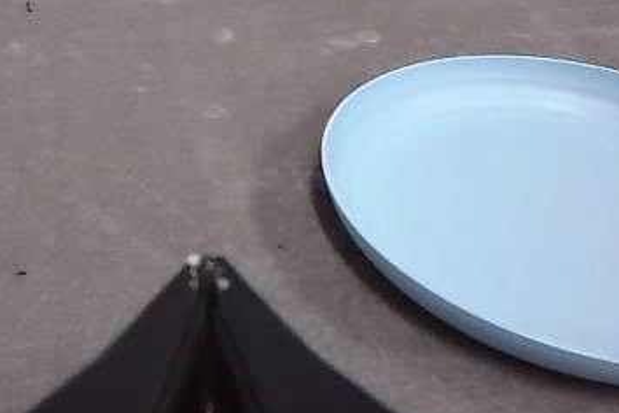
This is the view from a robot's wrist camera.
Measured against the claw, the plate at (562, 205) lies right.
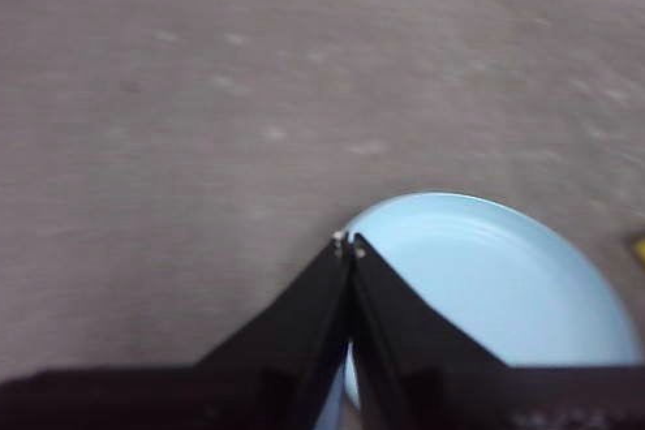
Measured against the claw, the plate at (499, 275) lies right.
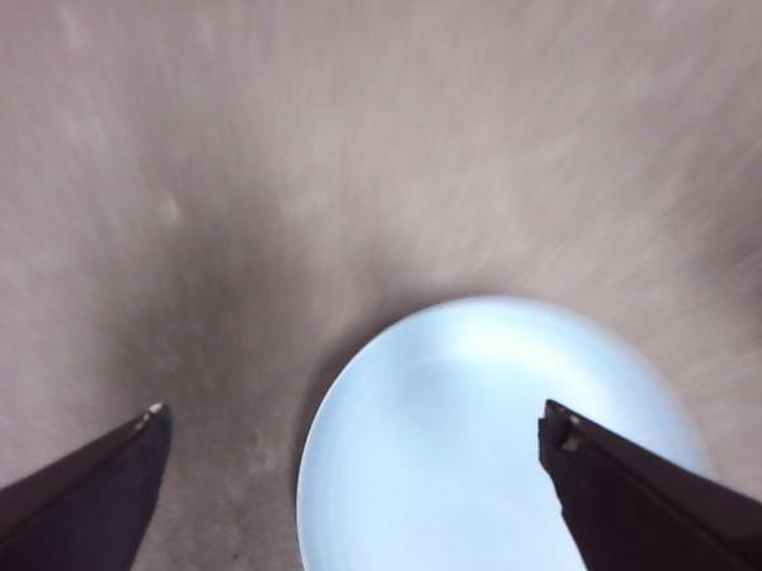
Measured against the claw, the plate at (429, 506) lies right.
